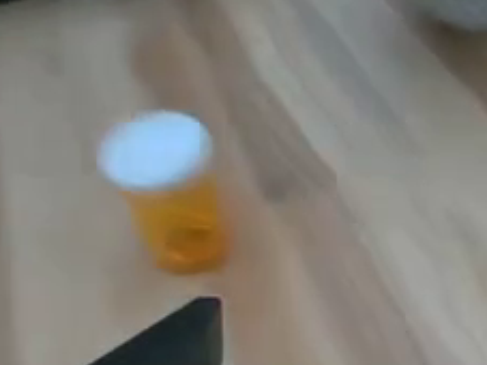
<question>would the white cap @ (157,147) be more than 100 millimeters across
Options: No | Yes</question>
<answer>No</answer>
<question>So how far away from us is the white cap @ (157,147) in this picture?
Options: 454 millimeters | 193 millimeters | 296 millimeters | 126 millimeters</question>
<answer>296 millimeters</answer>
